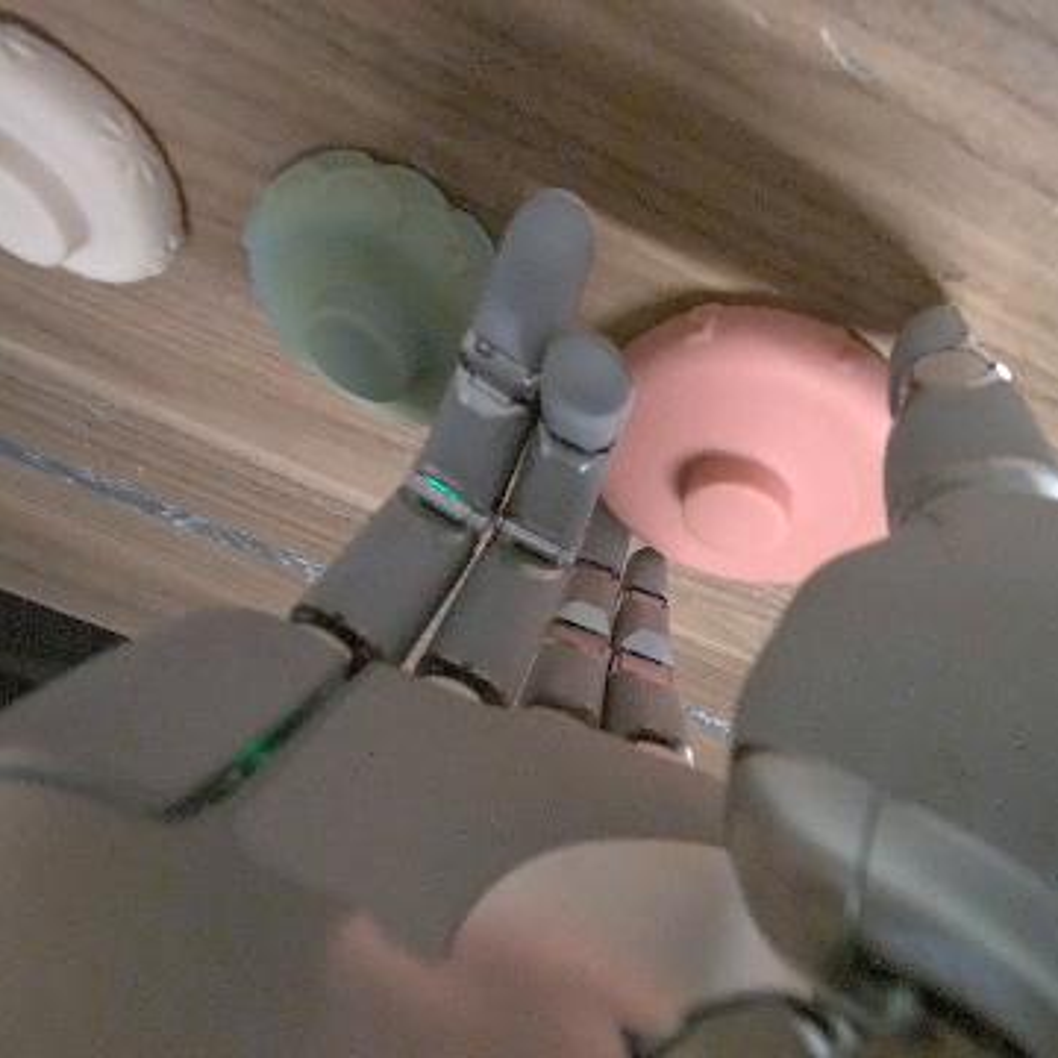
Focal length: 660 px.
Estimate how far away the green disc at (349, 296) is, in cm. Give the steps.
True size ≈ 4.6 cm
Edge pixels: (315, 370), (410, 168)
Apparent size = sqrt((410 - 315)^2 + (370 - 168)^2) = 223 px
Depth = focal length * true size / apparent size = 660 * 4.6 / 223 = 13.6 cm
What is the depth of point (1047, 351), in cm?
13.2
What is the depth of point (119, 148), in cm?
13.8
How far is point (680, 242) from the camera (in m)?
0.133
